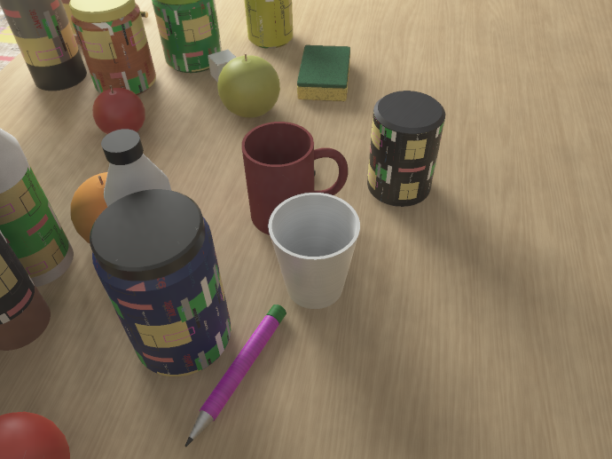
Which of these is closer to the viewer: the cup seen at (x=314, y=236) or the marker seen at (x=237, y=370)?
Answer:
the marker
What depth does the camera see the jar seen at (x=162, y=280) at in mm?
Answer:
380 mm
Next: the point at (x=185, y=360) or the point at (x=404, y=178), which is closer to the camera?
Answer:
the point at (x=185, y=360)
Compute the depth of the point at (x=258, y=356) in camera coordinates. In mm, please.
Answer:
488 mm
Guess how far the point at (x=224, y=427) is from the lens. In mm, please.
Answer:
445 mm
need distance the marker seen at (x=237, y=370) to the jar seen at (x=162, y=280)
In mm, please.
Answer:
126 mm
